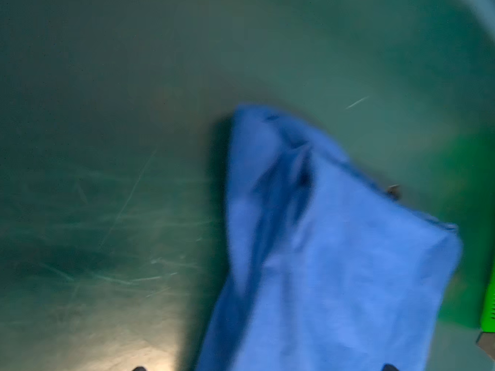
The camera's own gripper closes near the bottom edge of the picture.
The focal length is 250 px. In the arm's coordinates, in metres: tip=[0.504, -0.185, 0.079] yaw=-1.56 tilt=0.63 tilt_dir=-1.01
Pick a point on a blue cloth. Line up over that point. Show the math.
Blue cloth: pixel (342, 265)
Going straight down, the gripper lands at: (204, 291)
Error right in the picture ~ 0.084 m
Error up in the picture ~ 0.009 m
Picture right, in the arm's axes = (cos(yaw), sin(yaw)) = (cos(-1.56), sin(-1.56)) = (0.011, -1.000)
Picture up, in the arm's axes = (-sin(yaw), cos(yaw)) = (1.000, 0.011)
Move = error right * picture right + error up * picture up = 0.084 * (0.011, -1.000) + 0.009 * (1.000, 0.011) = (0.010, -0.084) m
New position = tip + move = (0.504, -0.185) + (0.010, -0.084) = (0.514, -0.269) m
Distance to move = sqrt(0.010**2 + (-0.084)**2) = 0.085 m
Lined up to begin with (within 0.02 m)? 0.085 >= 0.02, so no
